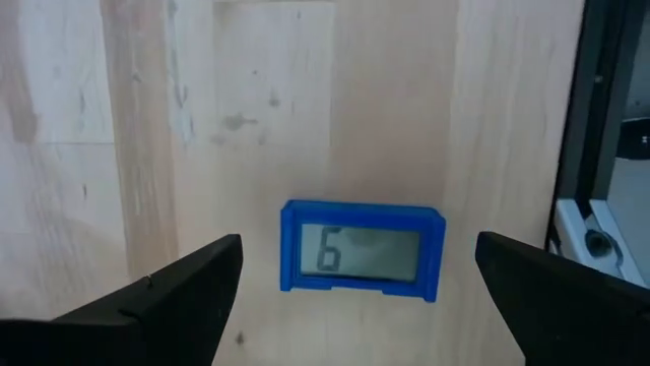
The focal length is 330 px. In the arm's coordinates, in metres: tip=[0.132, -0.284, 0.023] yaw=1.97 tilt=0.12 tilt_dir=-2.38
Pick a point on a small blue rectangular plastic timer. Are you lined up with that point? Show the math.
Small blue rectangular plastic timer: at (362, 250)
Going straight down, the gripper lands at: (356, 224)
Offset right in the image ≈ 0.002 m
Offset up in the image ≈ -0.011 m
Image right, in the arm's axes = (cos(yaw), sin(yaw)) = (cos(1.97), sin(1.97)) = (-0.389, 0.921)
Image up, in the arm's axes = (-sin(yaw), cos(yaw)) = (-0.921, -0.389)
Move = offset right · image right + offset up · image up = 0.002 · (-0.389, 0.921) + (-0.011) · (-0.921, -0.389) = (0.009, 0.006) m
Goal = tip + move = (0.132, -0.284) + (0.009, 0.006) = (0.141, -0.278) m
Distance to move = √(0.009² + 0.006²) = 0.011 m
Lined up (within 0.02 m)? 0.011 < 0.02, so yes
